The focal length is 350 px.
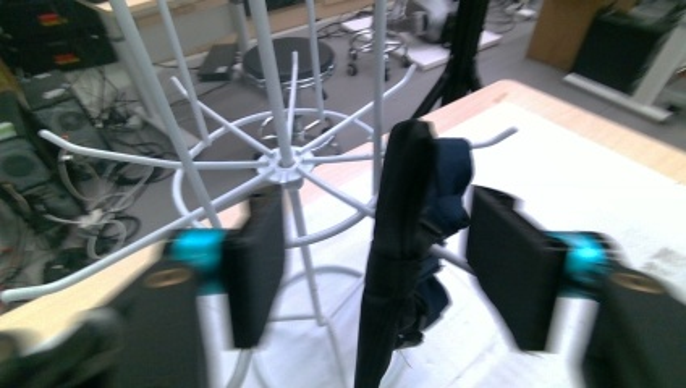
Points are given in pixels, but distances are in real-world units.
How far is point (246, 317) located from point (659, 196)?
532mm

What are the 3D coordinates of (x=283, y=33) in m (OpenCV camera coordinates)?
(-0.427, -1.155, 2.512)

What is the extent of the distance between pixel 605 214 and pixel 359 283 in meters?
0.301

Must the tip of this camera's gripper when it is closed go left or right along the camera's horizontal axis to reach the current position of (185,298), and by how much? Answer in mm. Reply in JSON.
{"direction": "left", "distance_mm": 36}

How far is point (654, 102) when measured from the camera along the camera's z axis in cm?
170.3

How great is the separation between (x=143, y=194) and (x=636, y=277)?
1582 mm

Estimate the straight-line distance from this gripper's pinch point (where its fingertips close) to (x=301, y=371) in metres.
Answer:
0.233

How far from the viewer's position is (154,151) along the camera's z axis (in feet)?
5.146

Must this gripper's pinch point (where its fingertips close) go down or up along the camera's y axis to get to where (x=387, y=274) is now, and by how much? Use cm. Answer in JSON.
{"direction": "down", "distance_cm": 1.9}

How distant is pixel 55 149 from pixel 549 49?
2.492 meters

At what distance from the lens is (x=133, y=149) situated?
1.579 meters

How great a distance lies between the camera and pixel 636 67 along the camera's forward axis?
5.469 ft

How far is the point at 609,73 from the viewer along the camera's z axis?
1.779 metres

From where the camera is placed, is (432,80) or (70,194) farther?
(432,80)

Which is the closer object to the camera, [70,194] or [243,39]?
[70,194]

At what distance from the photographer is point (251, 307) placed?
7.4 cm

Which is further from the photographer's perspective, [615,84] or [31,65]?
[31,65]

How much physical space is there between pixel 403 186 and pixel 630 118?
6.962ft

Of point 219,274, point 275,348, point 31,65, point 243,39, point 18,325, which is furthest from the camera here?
point 31,65

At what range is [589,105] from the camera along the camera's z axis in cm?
177.8

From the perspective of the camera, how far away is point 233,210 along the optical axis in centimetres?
45.2

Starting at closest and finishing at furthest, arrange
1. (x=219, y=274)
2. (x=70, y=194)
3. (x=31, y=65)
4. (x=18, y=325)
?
(x=219, y=274) → (x=18, y=325) → (x=70, y=194) → (x=31, y=65)

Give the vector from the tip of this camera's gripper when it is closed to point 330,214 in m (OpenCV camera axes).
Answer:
(-0.024, 0.017, 0.303)

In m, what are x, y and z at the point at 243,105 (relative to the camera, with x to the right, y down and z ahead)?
(-0.525, -0.463, 1.843)

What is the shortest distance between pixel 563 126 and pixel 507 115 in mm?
94

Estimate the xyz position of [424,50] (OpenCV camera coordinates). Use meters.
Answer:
(0.503, -0.887, 2.170)

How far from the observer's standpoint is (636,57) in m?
1.652
